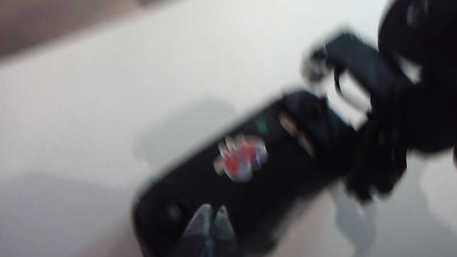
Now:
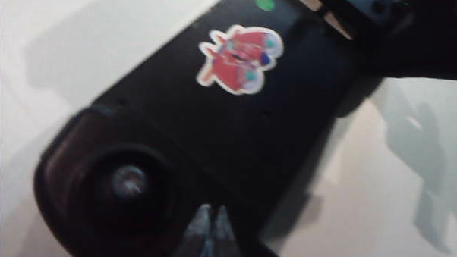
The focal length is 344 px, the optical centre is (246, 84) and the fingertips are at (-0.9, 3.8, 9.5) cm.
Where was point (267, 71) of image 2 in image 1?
[255, 170]
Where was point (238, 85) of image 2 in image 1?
[236, 175]
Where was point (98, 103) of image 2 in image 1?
[166, 178]
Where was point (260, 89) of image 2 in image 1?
[249, 181]
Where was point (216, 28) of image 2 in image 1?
[230, 139]
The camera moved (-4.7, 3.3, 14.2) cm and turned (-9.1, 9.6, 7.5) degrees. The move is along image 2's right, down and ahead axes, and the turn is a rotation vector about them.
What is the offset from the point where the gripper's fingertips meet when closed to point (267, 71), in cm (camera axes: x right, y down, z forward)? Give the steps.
In image 1: (255, 170)
Lens distortion: small
With the camera's turn undone = (255, 170) rotated by (9.1, -9.6, -7.5) degrees = (205, 116)
Disparity in x = 205 - 267 = -62 px
Pixels from centre = 205 - 246 = -41 px
Depth = (focal length * move right - pixels from centre * move ahead) / disparity = (344 * (-4.7) - (-41) * 14.2) / (-62) = (-1616.8 - (-582.2)) / (-62) = -1034.6 / (-62) = 16.7 cm
Right of the camera = (x - centre x) * depth / focal length = (267 - 246) * 16.7 / 344 = 1.0 cm
Down from the camera = (y - centre y) * depth / focal length = (71 - 84) * 16.7 / 344 = -0.6 cm
Offset = (right, down, depth) - fingertips = (1.0, -0.6, 16.7) - (-0.9, 3.8, 9.5) = (1.9, -4.4, 7.2) cm
Between the fingers? no
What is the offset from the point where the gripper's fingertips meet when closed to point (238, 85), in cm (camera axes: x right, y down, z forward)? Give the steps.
In image 1: (236, 175)
Lens distortion: small
With the camera's turn undone = (236, 175) rotated by (9.1, -9.6, -7.5) degrees = (187, 124)
Disparity in x = 187 - 238 = -51 px
Pixels from centre = 187 - 246 = -59 px
Depth = (focal length * move right - pixels from centre * move ahead) / disparity = (344 * (-4.7) - (-59) * 14.2) / (-51) = (-1616.8 - (-837.8)) / (-51) = -779 / (-51) = 15.3 cm
Right of the camera = (x - centre x) * depth / focal length = (238 - 246) * 15.3 / 344 = -0.4 cm
Down from the camera = (y - centre y) * depth / focal length = (85 - 84) * 15.3 / 344 = 0.0 cm
Offset = (right, down, depth) - fingertips = (-0.4, 0.0, 15.3) - (-0.9, 3.8, 9.5) = (0.5, -3.8, 5.8) cm
Between the fingers? no
